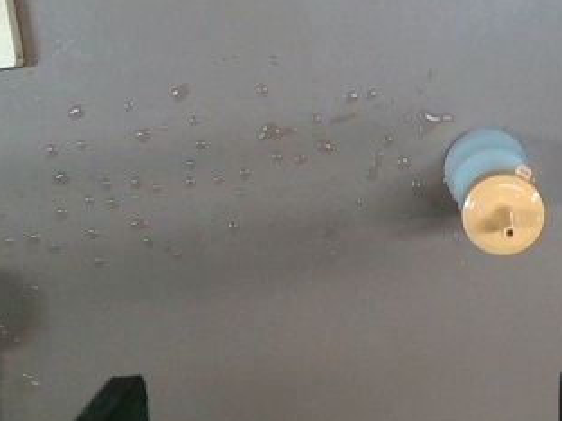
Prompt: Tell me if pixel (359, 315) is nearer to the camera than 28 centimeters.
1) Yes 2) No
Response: 2

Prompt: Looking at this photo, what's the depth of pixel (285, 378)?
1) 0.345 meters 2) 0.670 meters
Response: 2

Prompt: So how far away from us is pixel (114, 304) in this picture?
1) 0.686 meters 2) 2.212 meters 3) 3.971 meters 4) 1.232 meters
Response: 1

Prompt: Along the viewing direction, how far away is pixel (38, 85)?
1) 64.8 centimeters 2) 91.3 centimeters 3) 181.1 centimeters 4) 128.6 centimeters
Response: 1

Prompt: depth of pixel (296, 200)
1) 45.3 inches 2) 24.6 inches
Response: 2

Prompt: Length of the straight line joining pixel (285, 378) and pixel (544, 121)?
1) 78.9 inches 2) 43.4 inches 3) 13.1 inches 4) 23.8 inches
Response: 3

